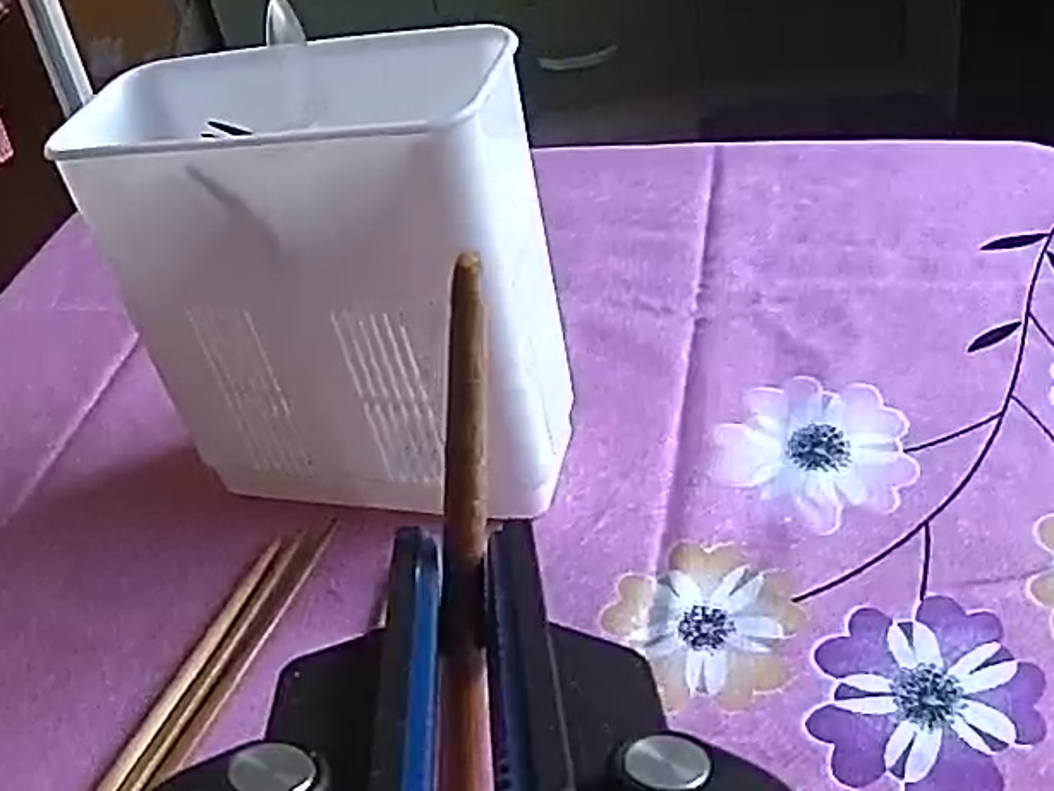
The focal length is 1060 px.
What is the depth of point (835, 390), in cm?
37.7
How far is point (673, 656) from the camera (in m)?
0.304
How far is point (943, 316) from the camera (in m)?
0.394
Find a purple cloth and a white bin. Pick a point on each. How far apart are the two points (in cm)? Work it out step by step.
Purple cloth: pixel (915, 359), depth ≈ 38.0 cm
White bin: pixel (285, 205), depth ≈ 29.5 cm
Difference in the image plane ≈ 23.1 cm
Depth difference = 38.0 − 29.5 = 8.5 cm
Total distance = √(difference in the image plane² + depth difference²) = √(23.1² + 8.5²) = 24.6 cm
